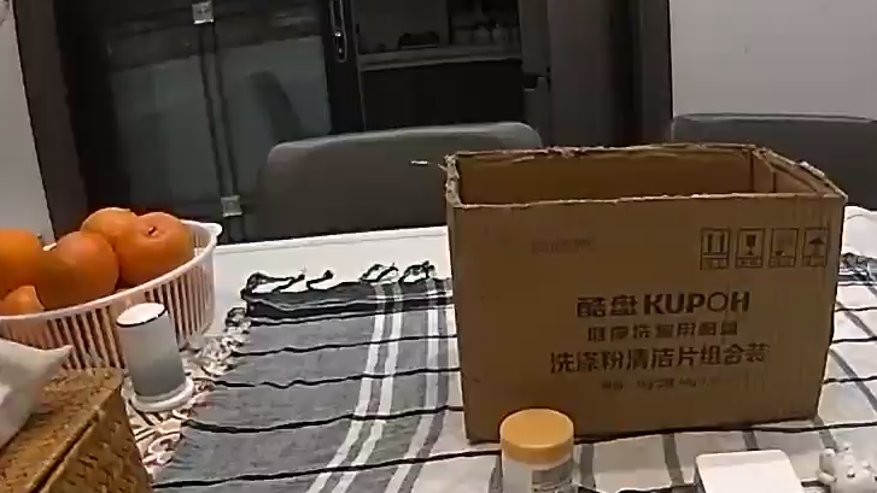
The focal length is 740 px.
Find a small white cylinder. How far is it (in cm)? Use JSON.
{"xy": [151, 351], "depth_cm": 51.4}
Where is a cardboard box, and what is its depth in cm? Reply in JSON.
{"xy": [633, 291], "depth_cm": 39.9}
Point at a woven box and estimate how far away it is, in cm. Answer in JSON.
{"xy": [64, 492], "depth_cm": 30.1}
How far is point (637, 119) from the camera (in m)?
1.643
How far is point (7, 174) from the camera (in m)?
1.665
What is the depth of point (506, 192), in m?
0.520
